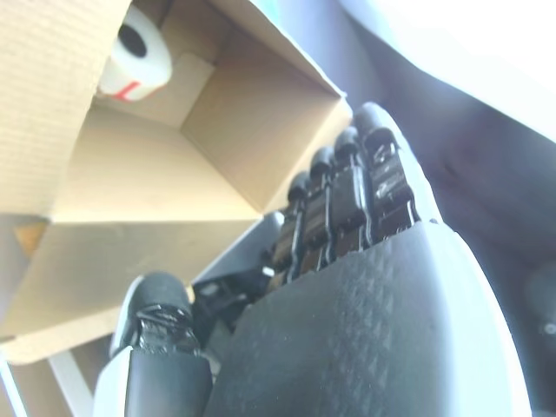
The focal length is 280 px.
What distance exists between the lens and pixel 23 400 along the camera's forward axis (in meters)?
0.49

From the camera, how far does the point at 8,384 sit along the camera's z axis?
1.631 ft

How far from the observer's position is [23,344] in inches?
8.06

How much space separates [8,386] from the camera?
495mm

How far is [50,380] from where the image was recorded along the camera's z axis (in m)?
0.55
